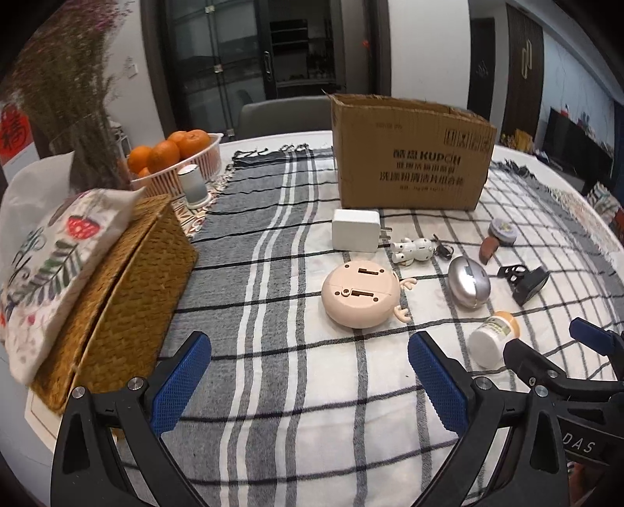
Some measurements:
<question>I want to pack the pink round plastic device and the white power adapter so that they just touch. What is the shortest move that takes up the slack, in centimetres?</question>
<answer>5 cm</answer>
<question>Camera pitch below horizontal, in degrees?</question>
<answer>44 degrees</answer>
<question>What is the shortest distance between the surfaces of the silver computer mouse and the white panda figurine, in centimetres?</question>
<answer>3 cm</answer>
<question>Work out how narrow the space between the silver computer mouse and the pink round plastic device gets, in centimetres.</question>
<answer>6 cm</answer>
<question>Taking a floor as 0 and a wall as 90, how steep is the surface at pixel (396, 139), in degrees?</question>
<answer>88 degrees</answer>
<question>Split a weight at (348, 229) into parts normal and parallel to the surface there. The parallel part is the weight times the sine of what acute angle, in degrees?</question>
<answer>87 degrees</answer>
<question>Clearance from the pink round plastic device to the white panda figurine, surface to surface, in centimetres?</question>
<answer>5 cm</answer>
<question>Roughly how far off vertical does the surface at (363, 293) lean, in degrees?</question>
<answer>85 degrees</answer>
